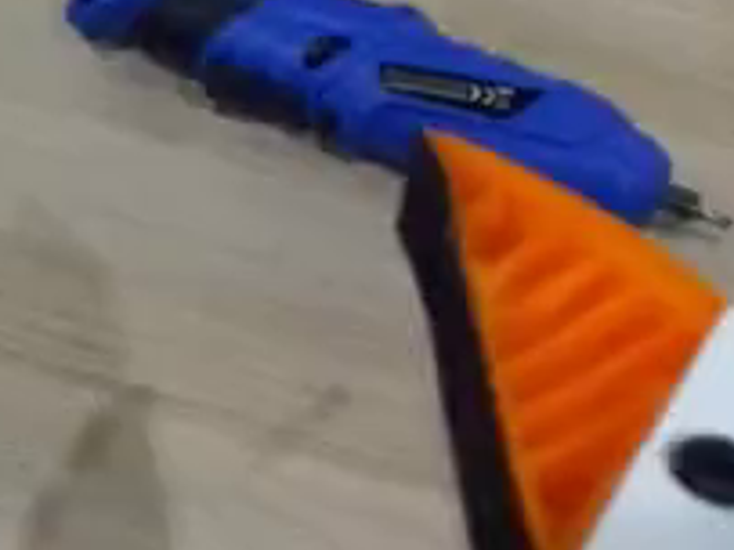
How far away does the point at (117, 193) sit from the point where this was shot? Answer in cm. 45.2 centimeters
How far away does the point at (153, 479) sit from the point where this was shot? Answer in cm. 43.2 centimeters
How far away does the point at (652, 208) sit from the point where this was shot? Answer in cm. 43.9 centimeters
How far away does the point at (244, 305) sit from the point where this was shot? Answer in cm. 44.9 centimeters
How far away does the point at (52, 461) sit from the point where this was shot? Answer in cm. 42.9 centimeters
